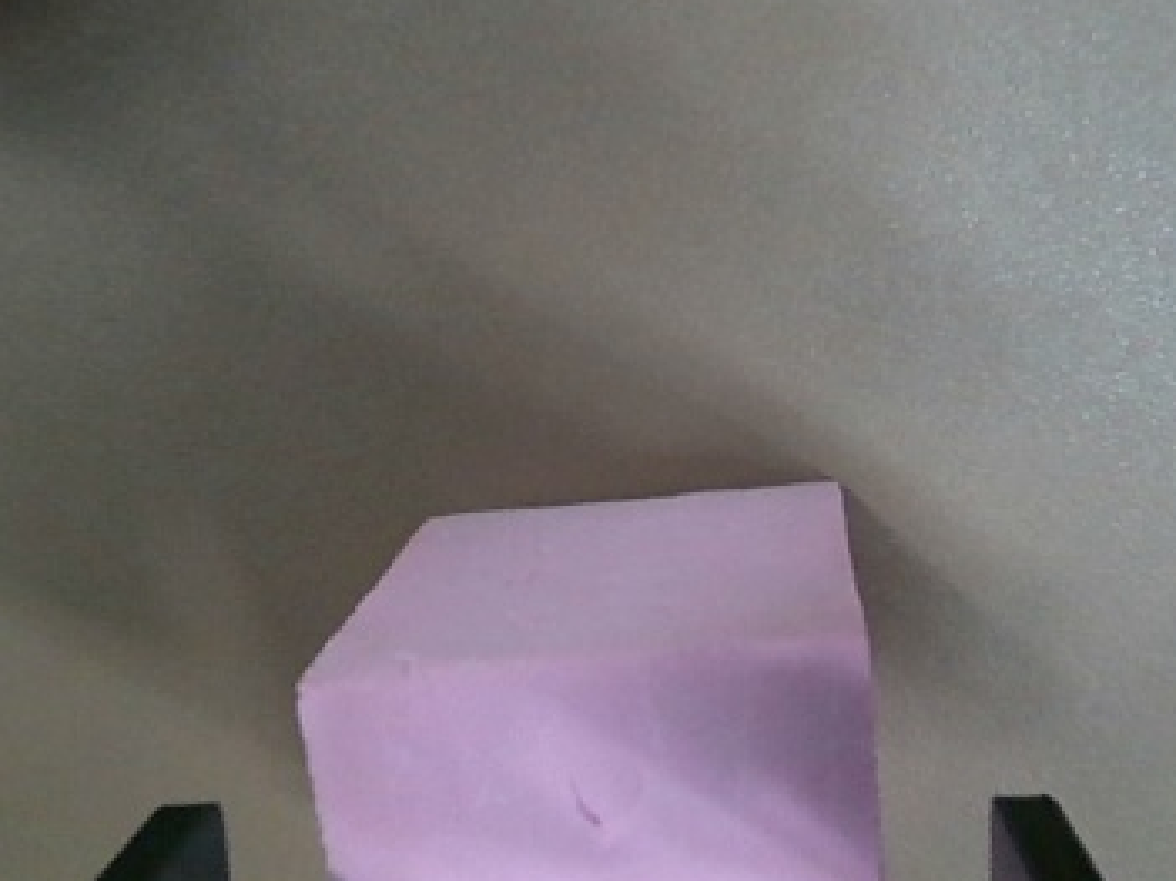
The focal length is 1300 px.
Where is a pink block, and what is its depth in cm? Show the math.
Position in the image: (608, 825)
Edge pixels: (322, 842), (876, 798)
Apparent span = √((876 − 322)² + (842 − 798)²) = 556 px
Real span ≈ 6.2 cm
Depth = focal length × real span / apparent span = 1300 × 6.2 / 556 = 14.5 cm
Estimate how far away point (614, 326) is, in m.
0.194
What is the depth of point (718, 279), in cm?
19.2
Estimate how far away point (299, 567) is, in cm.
20.3
